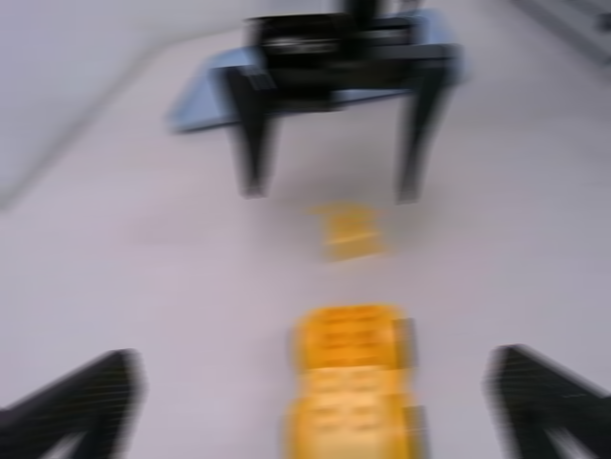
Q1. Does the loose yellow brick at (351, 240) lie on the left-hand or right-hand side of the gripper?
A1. right

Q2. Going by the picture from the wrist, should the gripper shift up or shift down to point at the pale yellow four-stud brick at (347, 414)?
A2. down

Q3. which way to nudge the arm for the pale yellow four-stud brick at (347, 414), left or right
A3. right

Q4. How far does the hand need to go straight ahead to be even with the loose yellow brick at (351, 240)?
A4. 0.166 metres

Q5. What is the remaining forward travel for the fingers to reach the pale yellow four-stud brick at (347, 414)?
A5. 0.039 metres

